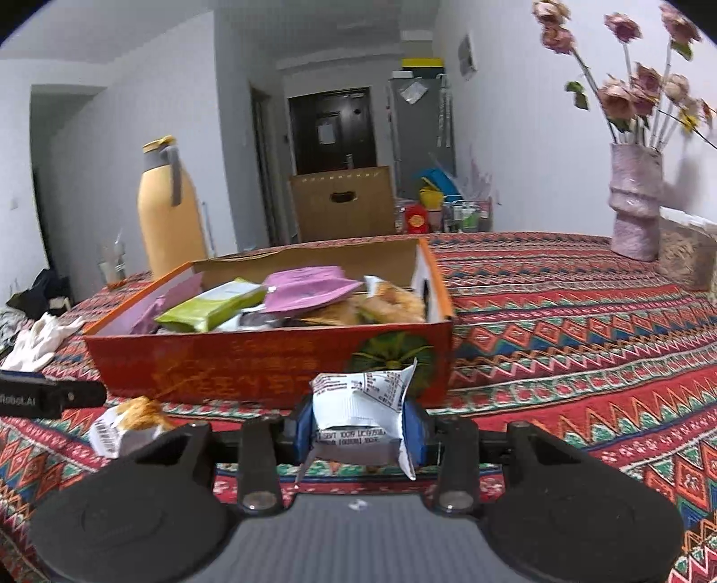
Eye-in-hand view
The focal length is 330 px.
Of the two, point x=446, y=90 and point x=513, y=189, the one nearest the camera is point x=513, y=189.
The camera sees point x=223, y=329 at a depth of 8.8 in.
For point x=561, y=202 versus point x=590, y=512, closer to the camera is point x=590, y=512.
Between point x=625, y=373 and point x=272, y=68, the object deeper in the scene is point x=272, y=68.
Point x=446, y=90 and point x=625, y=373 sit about 122.5 in from each other.
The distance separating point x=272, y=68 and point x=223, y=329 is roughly 185.5 in.
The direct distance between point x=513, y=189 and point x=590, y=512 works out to 70.0 in.
